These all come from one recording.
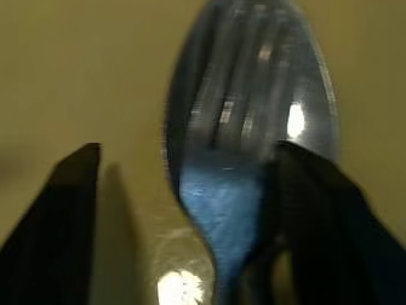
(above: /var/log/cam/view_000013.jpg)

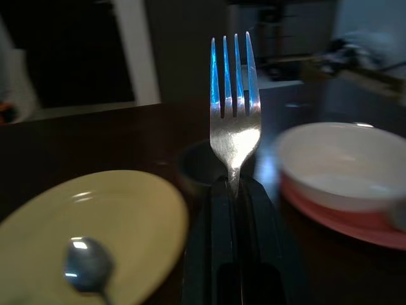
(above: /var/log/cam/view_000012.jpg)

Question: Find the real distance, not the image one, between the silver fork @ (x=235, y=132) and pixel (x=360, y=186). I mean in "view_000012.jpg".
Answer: 23.4 centimetres

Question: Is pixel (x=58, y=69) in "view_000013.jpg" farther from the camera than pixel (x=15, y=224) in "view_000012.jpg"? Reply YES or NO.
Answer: NO

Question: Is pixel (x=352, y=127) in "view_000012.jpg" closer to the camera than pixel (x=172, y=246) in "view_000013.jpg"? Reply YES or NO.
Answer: NO

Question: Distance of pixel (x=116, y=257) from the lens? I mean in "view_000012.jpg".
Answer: 24.4 centimetres

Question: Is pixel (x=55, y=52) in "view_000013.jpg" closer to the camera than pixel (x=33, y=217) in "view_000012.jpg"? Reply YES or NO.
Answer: YES

